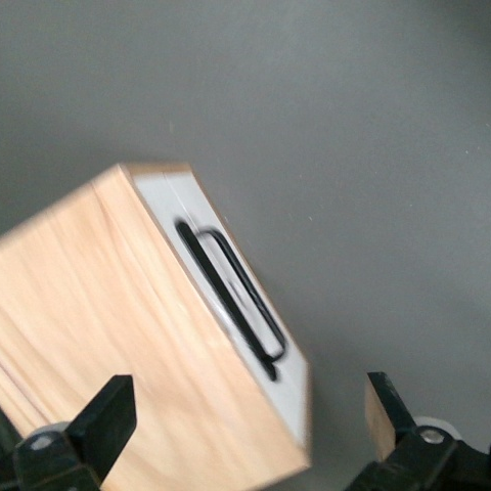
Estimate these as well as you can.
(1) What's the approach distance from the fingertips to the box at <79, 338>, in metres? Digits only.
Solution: 0.223
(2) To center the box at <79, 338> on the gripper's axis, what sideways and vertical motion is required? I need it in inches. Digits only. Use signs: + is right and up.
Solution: [-7.3, -1.8]
